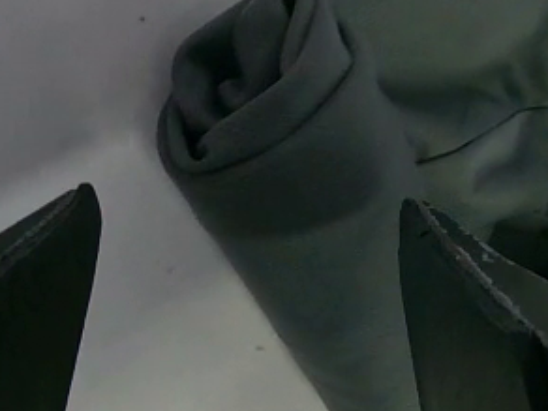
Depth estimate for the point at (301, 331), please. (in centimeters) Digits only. 20.1
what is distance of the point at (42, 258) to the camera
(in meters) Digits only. 0.118
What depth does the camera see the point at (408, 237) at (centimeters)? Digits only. 14.5
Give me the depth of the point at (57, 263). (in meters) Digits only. 0.125
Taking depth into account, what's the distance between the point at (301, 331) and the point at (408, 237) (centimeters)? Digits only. 6.5
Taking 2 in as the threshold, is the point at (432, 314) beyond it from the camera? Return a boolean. true
